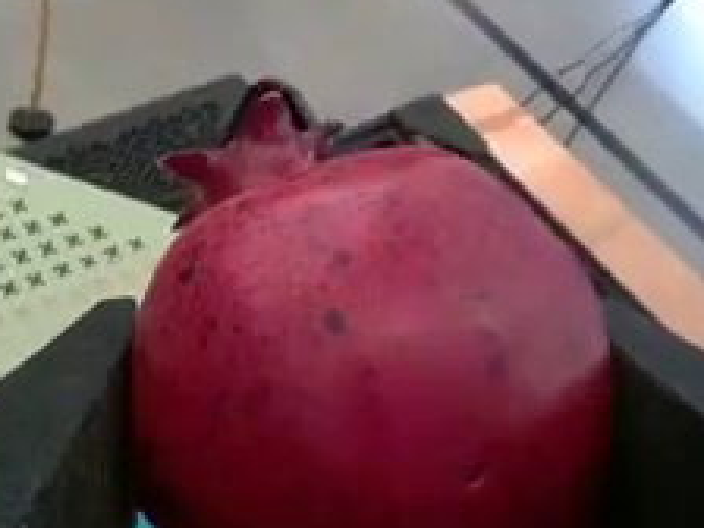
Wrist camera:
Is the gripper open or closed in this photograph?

Open, with its fingers apart.

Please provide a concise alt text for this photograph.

A red pomegranate is positioned between the black fingers of a gripper.

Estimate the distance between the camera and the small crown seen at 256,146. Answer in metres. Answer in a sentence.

The small crown seen at 256,146 sits about 0.11 m away.

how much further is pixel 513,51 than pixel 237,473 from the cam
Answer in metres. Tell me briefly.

Around 2.72 m, I think.

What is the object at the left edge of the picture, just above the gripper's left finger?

It is a pale green panel with rows of dark, cross-shaped markings or holes.

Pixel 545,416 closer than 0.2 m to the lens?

Yes.

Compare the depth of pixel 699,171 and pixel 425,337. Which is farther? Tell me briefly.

Looks like pixel 699,171.

